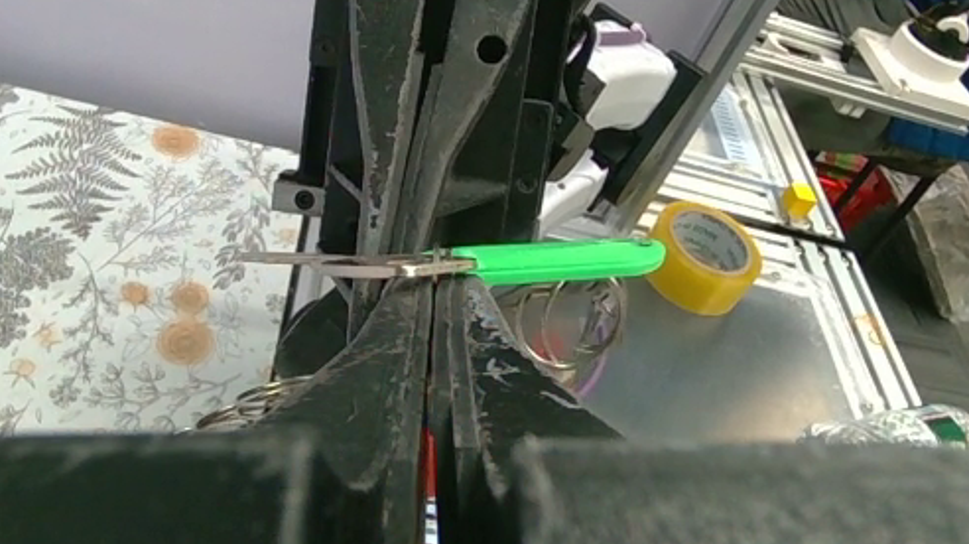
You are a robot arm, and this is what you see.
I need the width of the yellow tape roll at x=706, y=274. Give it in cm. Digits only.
10.3
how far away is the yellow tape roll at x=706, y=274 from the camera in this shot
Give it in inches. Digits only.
30.1
